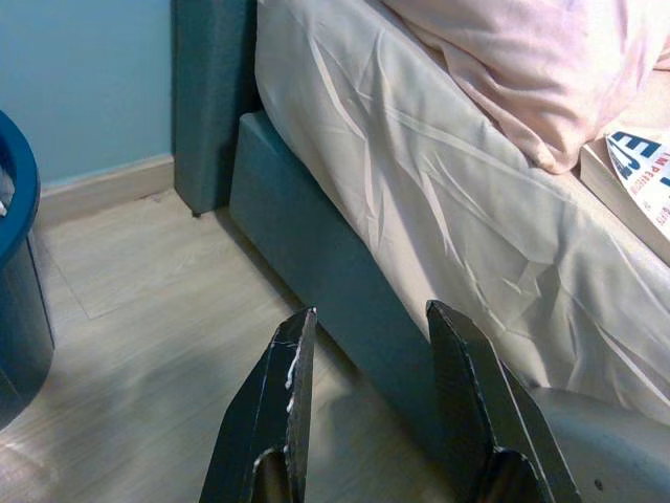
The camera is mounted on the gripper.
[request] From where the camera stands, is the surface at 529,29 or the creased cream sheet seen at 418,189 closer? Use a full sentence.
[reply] Of the creased cream sheet seen at 418,189 and the surface at 529,29, the one nearer the lens is the surface at 529,29.
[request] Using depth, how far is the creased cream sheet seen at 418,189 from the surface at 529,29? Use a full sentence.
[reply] distance from the creased cream sheet seen at 418,189 to the surface at 529,29 is roughly 14.4 cm
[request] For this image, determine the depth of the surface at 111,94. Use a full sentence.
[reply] The camera sees the surface at 111,94 at a depth of 55.4 cm.
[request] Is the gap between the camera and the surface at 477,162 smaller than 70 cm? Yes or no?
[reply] yes
